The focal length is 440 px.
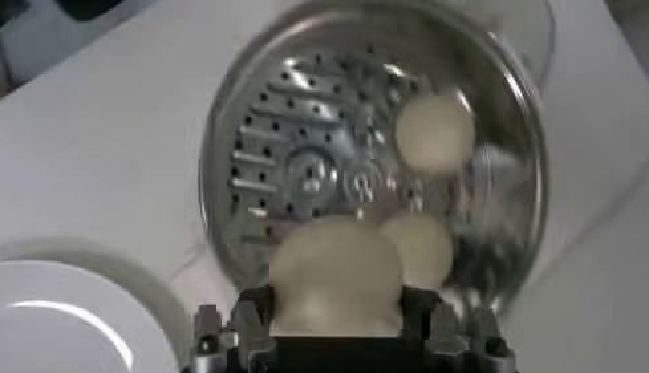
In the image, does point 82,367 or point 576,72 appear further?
point 576,72

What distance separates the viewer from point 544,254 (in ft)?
2.103

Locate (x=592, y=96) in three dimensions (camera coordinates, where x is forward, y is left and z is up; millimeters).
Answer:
(671, -411, 138)

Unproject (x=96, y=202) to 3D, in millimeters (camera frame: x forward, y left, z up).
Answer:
(472, 252, -18)

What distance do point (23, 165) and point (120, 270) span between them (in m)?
0.150

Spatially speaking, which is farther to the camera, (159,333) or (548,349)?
(548,349)

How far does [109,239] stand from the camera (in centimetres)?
47.5

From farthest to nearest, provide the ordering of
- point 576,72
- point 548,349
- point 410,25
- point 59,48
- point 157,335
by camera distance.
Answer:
point 59,48, point 576,72, point 548,349, point 157,335, point 410,25

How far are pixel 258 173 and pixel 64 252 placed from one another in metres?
0.253

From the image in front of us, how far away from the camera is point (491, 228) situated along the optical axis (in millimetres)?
398

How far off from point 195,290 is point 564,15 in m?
0.653

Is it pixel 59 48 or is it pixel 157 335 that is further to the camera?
pixel 59 48

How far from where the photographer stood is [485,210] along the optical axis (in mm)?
406

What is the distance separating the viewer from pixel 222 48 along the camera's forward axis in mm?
518

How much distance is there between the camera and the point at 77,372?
0.459 metres

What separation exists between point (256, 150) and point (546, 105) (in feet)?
1.564

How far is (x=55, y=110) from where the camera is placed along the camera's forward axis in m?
0.464

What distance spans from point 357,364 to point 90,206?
422 mm

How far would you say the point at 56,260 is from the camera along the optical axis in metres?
0.459

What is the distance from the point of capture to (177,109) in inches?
19.69

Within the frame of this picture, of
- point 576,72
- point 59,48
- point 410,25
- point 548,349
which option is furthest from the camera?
point 59,48

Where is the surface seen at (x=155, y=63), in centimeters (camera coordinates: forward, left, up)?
(49.5, 19.4, 14.1)

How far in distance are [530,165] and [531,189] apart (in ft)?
0.068
